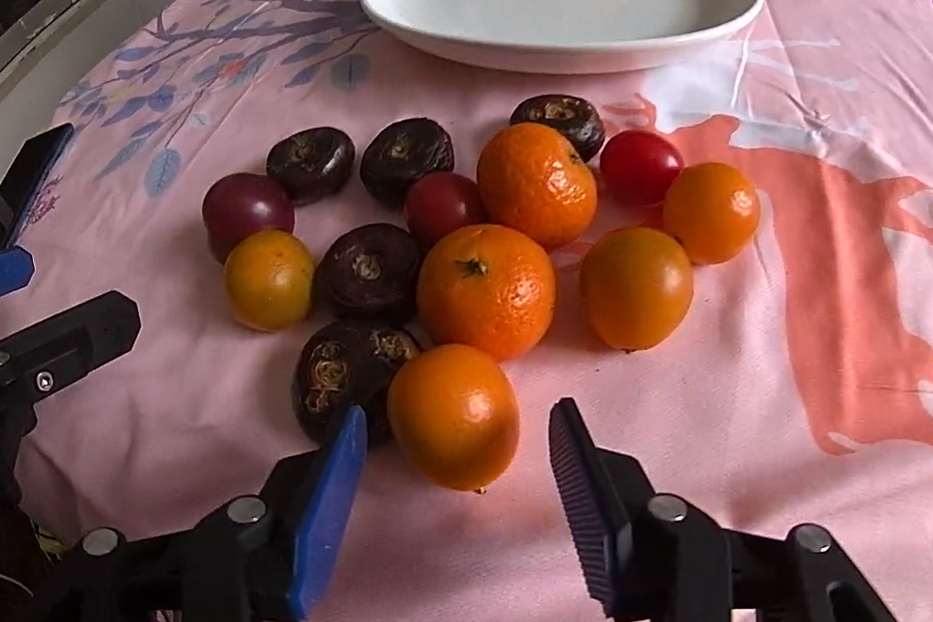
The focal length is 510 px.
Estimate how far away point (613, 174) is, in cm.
18.5
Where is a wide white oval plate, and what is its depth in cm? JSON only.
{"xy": [547, 9], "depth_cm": 28.1}
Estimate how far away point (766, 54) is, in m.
0.23
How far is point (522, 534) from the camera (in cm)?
12.7
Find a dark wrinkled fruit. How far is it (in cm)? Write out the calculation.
Location: (341, 374)
Endpoints: (306, 434), (379, 321)
Size in pixels = sqrt((379 - 306)^2 + (434 - 321)^2) = 135 px
Actual size: about 4.3 cm
Distance = focal length * actual size / size in pixels = 510 * 4.3 / 135 = 16.2 cm
